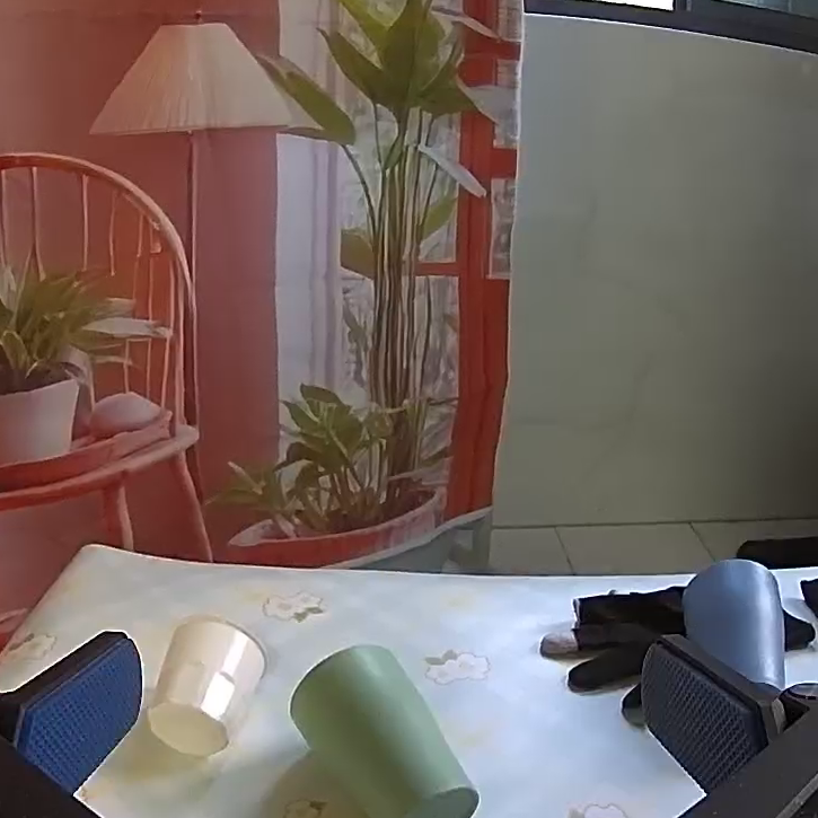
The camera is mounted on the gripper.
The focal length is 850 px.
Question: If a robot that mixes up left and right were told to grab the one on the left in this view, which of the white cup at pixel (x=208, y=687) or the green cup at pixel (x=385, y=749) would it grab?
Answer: the green cup

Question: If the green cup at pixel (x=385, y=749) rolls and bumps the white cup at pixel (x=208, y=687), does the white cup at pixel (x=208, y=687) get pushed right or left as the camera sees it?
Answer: left

